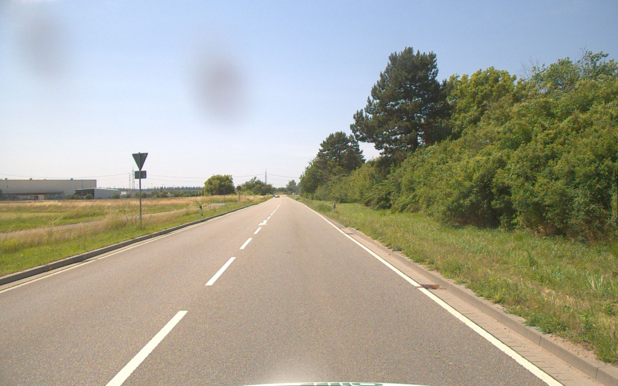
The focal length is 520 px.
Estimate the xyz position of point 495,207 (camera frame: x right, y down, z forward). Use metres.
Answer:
(7.15, 0.68, 20.46)

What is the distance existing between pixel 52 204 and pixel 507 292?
237 ft

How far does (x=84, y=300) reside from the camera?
8.12 metres

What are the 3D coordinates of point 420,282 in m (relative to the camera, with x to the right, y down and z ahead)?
(1.88, 1.56, 9.22)

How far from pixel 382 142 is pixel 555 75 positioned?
60.3ft

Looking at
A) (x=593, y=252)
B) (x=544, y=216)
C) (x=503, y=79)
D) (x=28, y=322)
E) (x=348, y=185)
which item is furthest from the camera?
(x=348, y=185)

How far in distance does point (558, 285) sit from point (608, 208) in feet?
17.6

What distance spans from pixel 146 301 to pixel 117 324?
1.46 m

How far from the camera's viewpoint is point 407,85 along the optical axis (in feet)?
150

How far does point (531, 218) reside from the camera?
1632cm

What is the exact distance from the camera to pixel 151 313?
271 inches

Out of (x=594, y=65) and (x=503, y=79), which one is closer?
(x=594, y=65)

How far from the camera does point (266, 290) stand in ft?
27.5

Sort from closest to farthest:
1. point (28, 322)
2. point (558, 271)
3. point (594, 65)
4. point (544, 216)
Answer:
point (28, 322) < point (558, 271) < point (544, 216) < point (594, 65)

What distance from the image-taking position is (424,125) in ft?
152

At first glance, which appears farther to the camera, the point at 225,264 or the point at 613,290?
the point at 225,264

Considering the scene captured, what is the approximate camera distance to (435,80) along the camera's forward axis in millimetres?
44110

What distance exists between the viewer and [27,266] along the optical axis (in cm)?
1183

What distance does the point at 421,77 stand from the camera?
138 feet

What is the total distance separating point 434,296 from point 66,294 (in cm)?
610

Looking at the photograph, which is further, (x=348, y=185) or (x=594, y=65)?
(x=348, y=185)

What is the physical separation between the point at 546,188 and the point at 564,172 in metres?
0.77

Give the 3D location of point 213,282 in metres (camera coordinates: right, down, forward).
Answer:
(-1.79, 1.57, 9.23)
